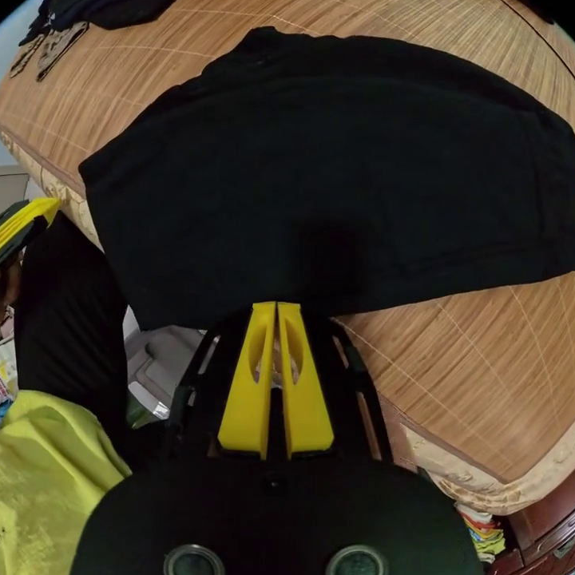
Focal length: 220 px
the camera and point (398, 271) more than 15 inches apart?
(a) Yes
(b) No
b
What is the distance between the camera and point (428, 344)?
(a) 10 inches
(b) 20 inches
a
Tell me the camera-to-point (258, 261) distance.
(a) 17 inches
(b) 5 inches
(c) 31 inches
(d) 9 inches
d
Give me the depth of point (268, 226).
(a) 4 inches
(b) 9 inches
b
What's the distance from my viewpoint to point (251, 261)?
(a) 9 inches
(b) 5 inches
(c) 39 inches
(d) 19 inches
a
